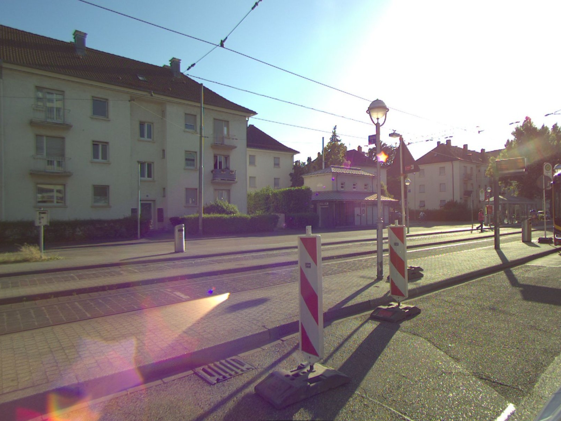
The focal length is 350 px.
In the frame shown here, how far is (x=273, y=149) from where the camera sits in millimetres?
50007

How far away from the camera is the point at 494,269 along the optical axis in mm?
8649

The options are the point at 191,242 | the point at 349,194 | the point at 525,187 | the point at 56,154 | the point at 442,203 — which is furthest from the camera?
the point at 442,203

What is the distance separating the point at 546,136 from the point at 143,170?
5246cm

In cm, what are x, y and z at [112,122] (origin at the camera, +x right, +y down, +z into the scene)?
(-1161, -589, 2469)

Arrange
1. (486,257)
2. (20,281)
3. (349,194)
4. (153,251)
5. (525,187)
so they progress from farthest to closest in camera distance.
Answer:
(525,187), (349,194), (153,251), (486,257), (20,281)

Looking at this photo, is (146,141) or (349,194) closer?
(146,141)

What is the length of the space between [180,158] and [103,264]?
1769cm

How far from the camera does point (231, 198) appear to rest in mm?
30531

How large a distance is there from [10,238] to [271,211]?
785 inches

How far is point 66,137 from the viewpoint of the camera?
22998mm

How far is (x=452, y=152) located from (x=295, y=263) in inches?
2363

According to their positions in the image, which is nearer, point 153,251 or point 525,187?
point 153,251

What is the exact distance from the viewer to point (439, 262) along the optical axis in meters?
9.22

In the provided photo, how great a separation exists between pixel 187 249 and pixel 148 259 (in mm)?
2832

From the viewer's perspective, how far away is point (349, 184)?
36.8m

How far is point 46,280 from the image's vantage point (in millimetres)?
8782

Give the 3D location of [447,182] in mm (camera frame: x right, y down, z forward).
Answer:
(29774, -4697, 60430)

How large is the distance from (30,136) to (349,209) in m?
26.0

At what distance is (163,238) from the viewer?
2132 centimetres

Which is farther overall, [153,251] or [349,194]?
[349,194]

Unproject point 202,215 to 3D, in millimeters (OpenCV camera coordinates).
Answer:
(-5320, 341, 24160)

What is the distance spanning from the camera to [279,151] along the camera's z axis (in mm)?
50625
